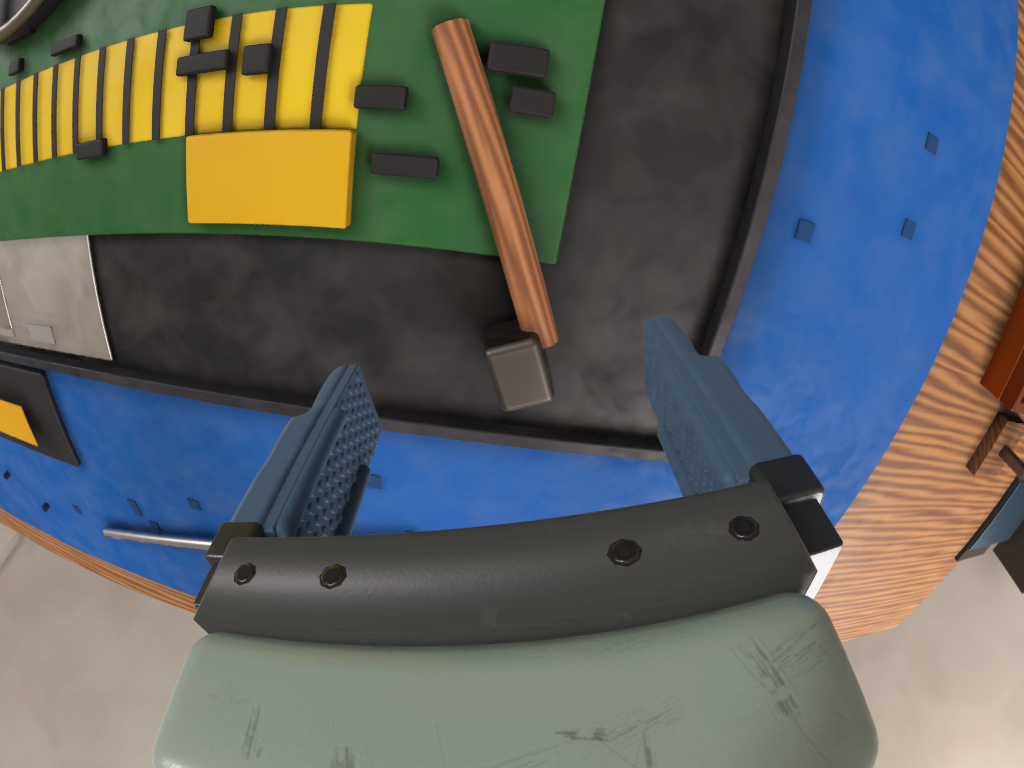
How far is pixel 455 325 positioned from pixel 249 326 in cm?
15.8

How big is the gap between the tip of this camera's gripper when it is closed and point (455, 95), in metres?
0.166

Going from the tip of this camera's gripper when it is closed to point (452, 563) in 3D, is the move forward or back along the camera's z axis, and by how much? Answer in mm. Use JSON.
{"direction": "back", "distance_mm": 92}

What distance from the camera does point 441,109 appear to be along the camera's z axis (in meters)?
0.226

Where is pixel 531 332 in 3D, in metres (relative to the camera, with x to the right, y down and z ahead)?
(0.012, -0.031, 0.272)

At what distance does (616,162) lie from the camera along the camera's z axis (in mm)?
250

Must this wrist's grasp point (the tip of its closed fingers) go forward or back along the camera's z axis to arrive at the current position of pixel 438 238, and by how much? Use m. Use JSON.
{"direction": "forward", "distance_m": 0.113}

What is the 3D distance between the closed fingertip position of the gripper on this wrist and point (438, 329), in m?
0.164

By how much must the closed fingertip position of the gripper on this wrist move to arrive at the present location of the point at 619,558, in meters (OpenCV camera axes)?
(0.017, 0.026, -0.096)

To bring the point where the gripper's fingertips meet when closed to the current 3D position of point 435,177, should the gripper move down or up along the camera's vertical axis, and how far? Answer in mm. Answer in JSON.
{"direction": "up", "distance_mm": 115}

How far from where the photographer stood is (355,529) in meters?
0.431

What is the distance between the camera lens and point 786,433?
37.4cm

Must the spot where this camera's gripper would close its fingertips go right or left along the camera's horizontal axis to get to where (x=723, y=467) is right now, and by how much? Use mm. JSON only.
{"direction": "right", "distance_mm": 44}

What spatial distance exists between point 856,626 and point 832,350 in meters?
0.770

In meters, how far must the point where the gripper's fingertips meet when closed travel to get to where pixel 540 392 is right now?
0.127

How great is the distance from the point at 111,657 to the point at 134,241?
2.128 metres

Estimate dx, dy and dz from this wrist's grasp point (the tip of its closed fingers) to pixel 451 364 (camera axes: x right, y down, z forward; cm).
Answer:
(-4.0, -1.1, 16.7)

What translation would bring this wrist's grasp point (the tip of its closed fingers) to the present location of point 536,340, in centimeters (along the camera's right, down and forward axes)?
(1.7, -2.3, 11.1)

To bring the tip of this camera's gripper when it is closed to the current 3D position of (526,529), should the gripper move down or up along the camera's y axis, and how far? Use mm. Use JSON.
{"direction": "down", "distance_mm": 24}

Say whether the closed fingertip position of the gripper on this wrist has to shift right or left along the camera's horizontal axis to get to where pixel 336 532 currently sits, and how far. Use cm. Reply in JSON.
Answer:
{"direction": "left", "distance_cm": 4.5}
